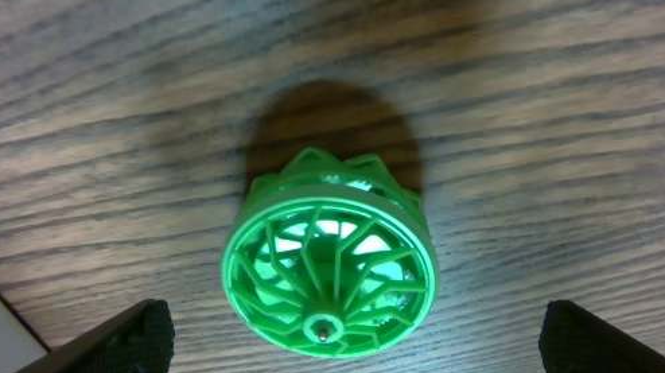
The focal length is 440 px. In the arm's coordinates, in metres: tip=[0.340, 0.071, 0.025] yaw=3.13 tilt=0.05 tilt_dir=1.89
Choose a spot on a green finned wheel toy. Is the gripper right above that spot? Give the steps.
Green finned wheel toy: at (331, 263)
Where the gripper would land: (349, 325)
Offset right in the image ≈ -0.004 m
Offset up in the image ≈ 0.011 m
Image right, in the arm's axes = (cos(yaw), sin(yaw)) = (cos(3.13), sin(3.13)) = (-1.000, 0.012)
Image up, in the arm's axes = (-sin(yaw), cos(yaw)) = (-0.012, -1.000)
Move = offset right × image right + offset up × image up = -0.004 × (-1.000, 0.012) + 0.011 × (-0.012, -1.000) = (0.004, -0.011) m
New position = tip + move = (0.340, 0.071) + (0.004, -0.011) = (0.344, 0.060) m
Distance to move = √(0.004² + (-0.011)²) = 0.012 m
Lined up (within 0.02 m)? 0.012 < 0.02, so yes
